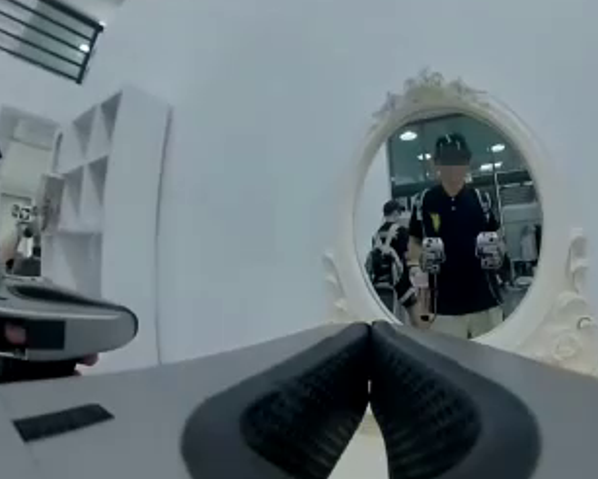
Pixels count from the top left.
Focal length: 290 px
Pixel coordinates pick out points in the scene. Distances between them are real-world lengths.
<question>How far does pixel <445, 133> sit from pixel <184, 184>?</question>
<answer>About 103.5 cm.</answer>
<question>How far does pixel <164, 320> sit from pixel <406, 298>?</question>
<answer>About 103.5 cm.</answer>
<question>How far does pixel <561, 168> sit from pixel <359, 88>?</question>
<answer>About 59.2 cm.</answer>
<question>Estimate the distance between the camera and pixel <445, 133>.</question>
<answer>About 64.8 cm.</answer>
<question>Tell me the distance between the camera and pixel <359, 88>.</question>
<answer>About 77.2 cm.</answer>
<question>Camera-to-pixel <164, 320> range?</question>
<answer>About 128.8 cm.</answer>
